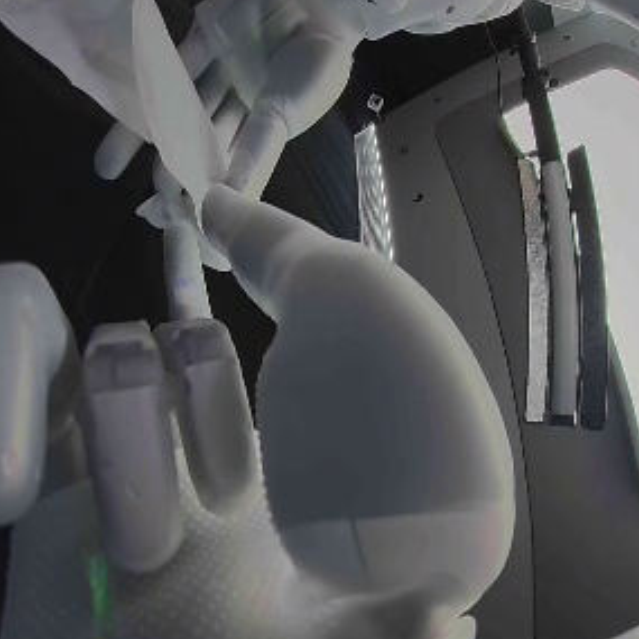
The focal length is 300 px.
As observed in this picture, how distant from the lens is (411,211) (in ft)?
6.307

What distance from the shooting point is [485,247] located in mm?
1583

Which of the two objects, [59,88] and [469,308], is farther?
[469,308]

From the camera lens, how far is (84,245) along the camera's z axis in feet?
1.472

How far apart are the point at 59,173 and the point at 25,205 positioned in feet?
0.299

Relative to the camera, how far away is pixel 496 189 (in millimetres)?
1684

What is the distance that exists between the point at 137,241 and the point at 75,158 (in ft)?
0.661

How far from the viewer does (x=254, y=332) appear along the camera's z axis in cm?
90.1

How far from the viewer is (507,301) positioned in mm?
1417

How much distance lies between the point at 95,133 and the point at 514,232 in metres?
1.915

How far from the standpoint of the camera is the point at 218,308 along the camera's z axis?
0.772m

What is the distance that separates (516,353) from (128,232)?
62.04 inches

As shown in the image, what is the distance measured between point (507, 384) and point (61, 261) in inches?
64.06

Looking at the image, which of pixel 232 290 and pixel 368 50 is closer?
pixel 232 290

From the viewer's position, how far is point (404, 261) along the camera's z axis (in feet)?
5.854

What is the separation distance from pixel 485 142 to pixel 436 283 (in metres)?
1.008

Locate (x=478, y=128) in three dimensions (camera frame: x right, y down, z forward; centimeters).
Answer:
(122.6, -108.8, 193.7)

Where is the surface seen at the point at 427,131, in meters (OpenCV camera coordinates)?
(0.895, -1.167, 2.166)

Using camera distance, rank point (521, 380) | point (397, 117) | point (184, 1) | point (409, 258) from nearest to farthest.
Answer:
1. point (184, 1)
2. point (521, 380)
3. point (409, 258)
4. point (397, 117)

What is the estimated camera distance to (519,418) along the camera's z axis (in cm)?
119.5

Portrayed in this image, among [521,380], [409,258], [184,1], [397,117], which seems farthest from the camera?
[397,117]

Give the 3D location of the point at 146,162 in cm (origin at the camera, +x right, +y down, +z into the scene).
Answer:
(-40.4, -30.2, 59.7)

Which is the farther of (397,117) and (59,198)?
(397,117)
